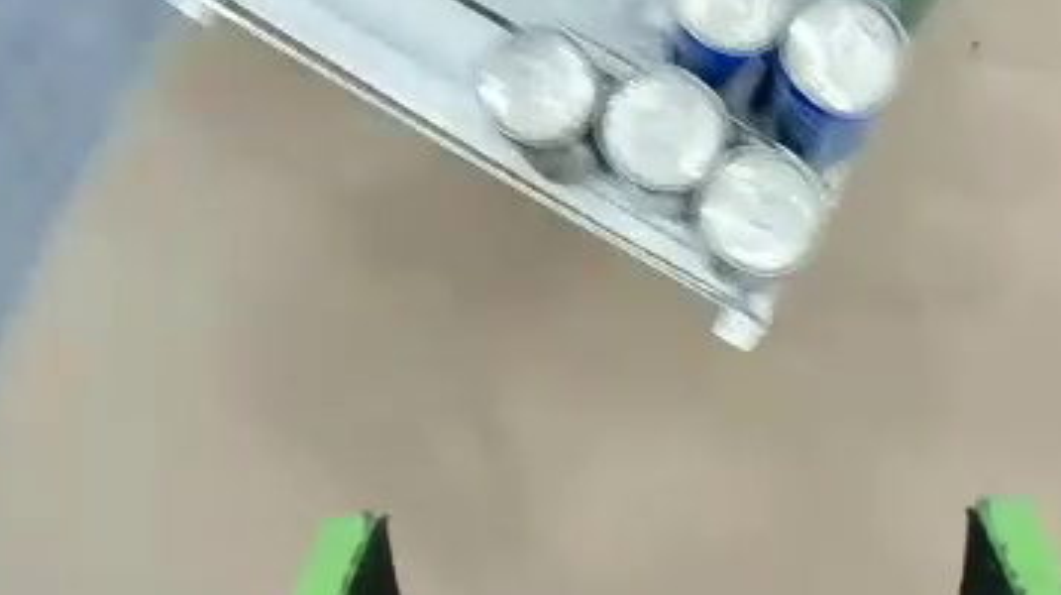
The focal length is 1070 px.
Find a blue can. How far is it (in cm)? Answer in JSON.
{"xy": [839, 63], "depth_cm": 43.1}
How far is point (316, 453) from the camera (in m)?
0.547
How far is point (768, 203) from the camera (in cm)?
44.0
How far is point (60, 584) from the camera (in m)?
0.534
